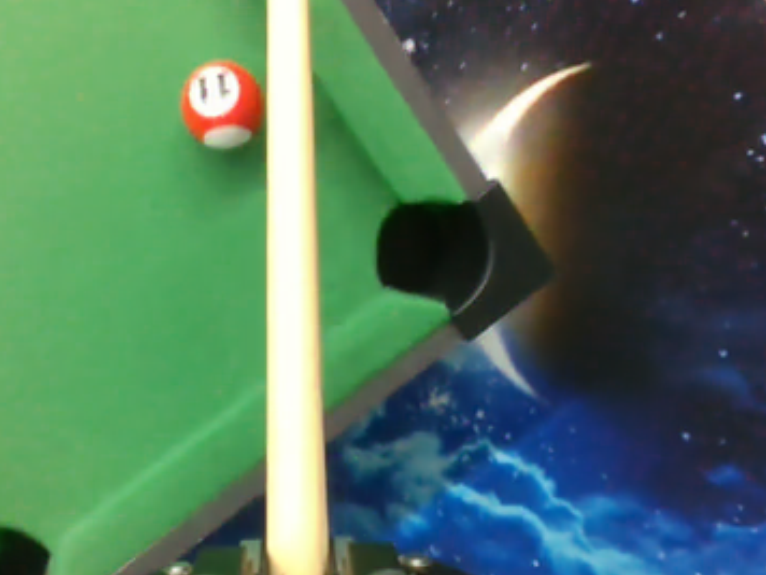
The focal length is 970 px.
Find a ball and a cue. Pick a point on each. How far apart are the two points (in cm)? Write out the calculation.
Ball: at (224, 104), depth ≈ 28.2 cm
Cue: at (295, 438), depth ≈ 16.9 cm
Gap across the image ≈ 8.3 cm
Depth gap = 28.2 - 16.9 = 11.3 cm
Total distance = sqrt(gap across the image^2 + depth gap^2) = sqrt(8.3^2 + 11.3^2) = 14.0 cm
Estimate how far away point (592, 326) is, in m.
0.401
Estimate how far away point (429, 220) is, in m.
0.330
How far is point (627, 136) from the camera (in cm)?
39.6
